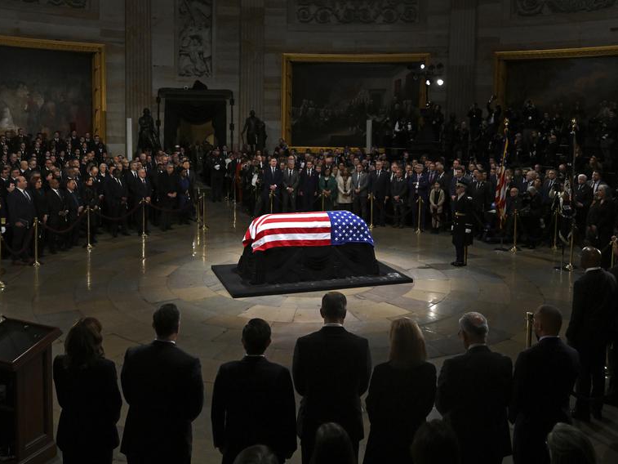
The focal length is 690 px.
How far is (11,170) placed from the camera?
15.3 m

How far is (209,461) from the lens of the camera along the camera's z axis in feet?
18.6

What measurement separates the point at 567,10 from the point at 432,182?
9.74 m

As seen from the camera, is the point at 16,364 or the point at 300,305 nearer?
the point at 16,364

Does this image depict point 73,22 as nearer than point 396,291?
No

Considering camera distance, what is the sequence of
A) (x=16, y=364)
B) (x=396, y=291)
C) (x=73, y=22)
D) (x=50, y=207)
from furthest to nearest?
(x=73, y=22) → (x=50, y=207) → (x=396, y=291) → (x=16, y=364)

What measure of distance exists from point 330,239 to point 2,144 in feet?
42.3

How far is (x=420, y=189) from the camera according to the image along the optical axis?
684 inches

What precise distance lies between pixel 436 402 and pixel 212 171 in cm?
1842

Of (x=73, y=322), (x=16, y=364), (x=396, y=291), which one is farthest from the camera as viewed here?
(x=396, y=291)

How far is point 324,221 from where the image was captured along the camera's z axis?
11780mm

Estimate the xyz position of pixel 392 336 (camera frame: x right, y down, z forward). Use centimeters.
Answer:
(51, 65, 429)

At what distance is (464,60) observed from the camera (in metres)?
25.3

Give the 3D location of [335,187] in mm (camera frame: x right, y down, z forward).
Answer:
(713, -1176, 18355)

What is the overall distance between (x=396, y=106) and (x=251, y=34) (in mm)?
6473

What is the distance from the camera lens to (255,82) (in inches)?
1064

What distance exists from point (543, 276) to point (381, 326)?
4.57 metres

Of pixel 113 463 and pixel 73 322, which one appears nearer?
pixel 113 463

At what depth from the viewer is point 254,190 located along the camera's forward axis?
64.6 feet

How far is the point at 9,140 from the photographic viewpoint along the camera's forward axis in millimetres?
21075

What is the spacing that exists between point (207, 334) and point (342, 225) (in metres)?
3.71

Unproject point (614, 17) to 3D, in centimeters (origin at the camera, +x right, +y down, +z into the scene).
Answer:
(952, -668, 2159)

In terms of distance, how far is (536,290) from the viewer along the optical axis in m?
11.6
